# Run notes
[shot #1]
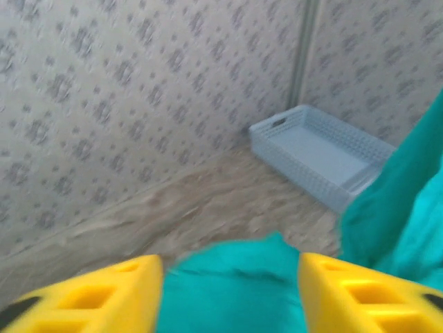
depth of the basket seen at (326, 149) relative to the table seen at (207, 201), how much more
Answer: 17.0cm.
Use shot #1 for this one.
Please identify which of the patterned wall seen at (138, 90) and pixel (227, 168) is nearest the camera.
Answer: The patterned wall seen at (138, 90).
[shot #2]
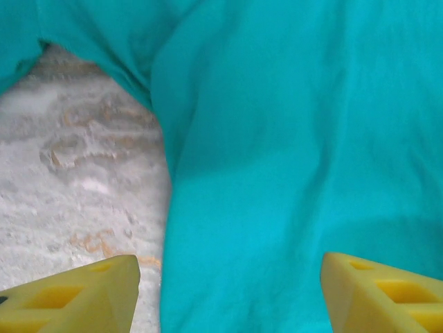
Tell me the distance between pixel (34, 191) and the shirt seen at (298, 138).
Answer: 18.0cm.
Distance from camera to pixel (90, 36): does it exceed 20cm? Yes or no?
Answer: No.
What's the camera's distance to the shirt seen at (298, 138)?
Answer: 19.8cm.
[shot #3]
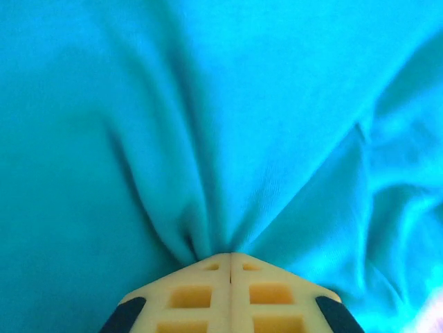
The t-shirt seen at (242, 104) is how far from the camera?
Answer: 9.3cm.
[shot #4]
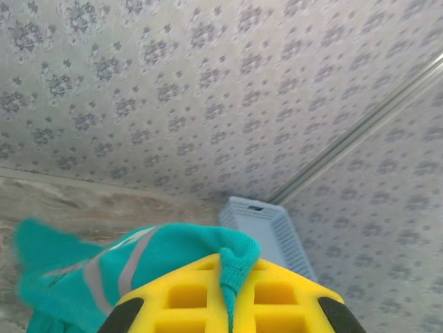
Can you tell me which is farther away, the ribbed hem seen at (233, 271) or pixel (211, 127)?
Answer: Pixel (211, 127).
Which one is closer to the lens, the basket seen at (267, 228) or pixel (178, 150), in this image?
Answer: Pixel (178, 150).
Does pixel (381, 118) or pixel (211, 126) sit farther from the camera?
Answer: Pixel (381, 118).
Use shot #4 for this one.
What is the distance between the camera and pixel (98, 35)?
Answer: 42.3cm.
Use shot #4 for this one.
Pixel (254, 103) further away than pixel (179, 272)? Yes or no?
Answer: Yes.
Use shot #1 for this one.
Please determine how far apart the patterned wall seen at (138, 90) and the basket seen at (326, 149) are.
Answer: 57.0cm.
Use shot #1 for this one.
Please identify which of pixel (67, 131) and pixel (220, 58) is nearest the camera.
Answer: Pixel (67, 131).
